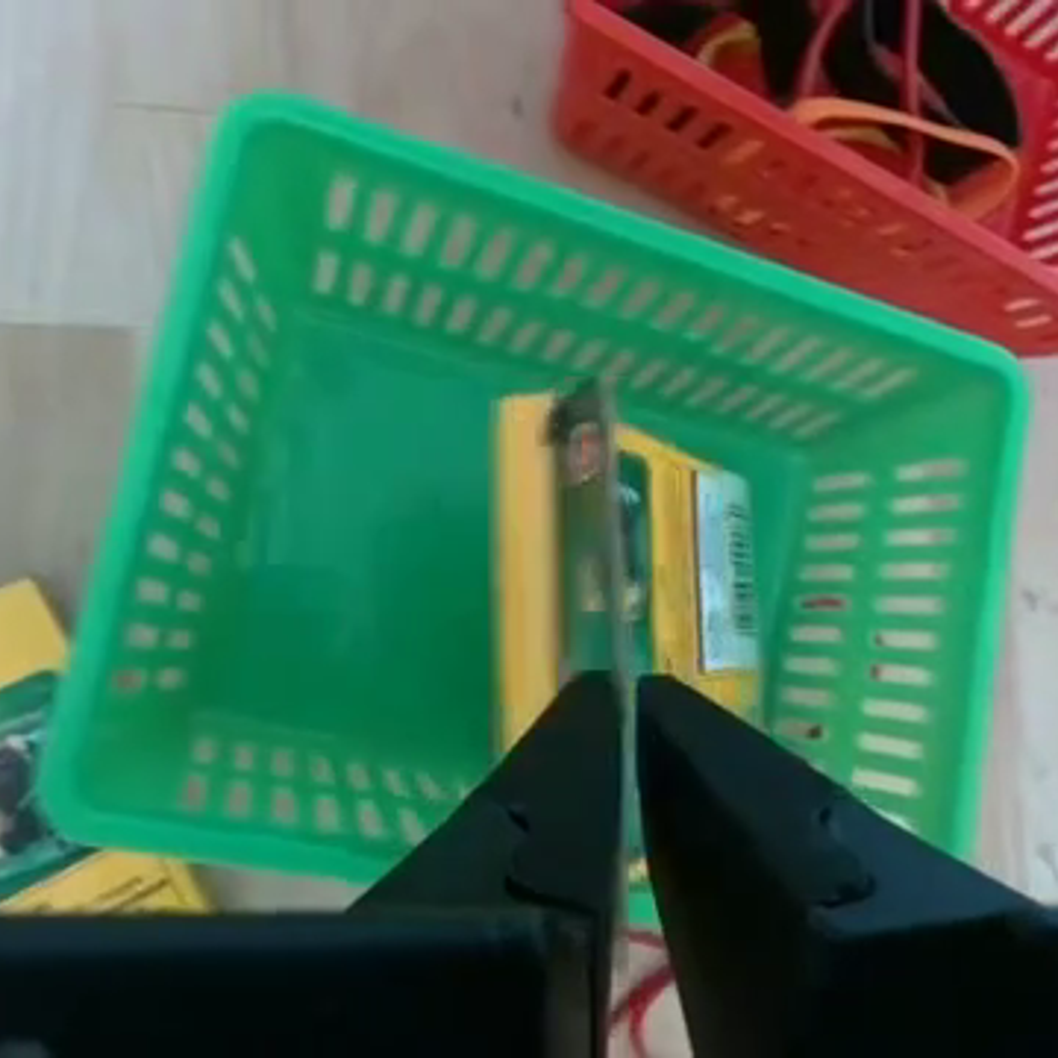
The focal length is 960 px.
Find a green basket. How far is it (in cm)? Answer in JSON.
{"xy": [245, 354], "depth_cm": 17.0}
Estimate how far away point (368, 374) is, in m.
0.20
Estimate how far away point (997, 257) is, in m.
0.18
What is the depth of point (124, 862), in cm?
16.9
